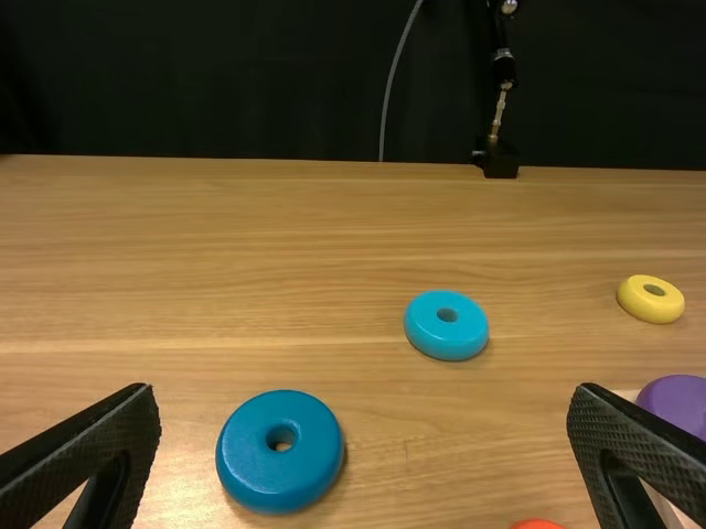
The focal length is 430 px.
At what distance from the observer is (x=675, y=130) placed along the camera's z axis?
71.3 centimetres

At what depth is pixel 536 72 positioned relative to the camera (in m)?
0.66

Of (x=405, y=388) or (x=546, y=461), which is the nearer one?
(x=546, y=461)

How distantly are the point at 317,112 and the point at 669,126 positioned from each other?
22.87 inches

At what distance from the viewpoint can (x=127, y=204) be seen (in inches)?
18.28

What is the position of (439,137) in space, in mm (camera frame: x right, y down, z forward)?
(132, -199, 684)

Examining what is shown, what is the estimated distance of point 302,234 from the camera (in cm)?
43.5

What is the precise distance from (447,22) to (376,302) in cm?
45.4

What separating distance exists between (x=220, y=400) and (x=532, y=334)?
233 mm

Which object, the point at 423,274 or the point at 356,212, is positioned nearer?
the point at 423,274

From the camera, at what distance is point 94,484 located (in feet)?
0.22

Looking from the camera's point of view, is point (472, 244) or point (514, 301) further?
point (472, 244)

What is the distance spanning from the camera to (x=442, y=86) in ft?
2.11

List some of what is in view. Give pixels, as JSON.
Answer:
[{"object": "dark blue ring", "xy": [281, 450]}]

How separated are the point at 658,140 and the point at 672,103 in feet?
0.20

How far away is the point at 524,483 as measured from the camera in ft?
0.77

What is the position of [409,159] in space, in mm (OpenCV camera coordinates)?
(87, -168, 701)

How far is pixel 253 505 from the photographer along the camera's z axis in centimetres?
20.3
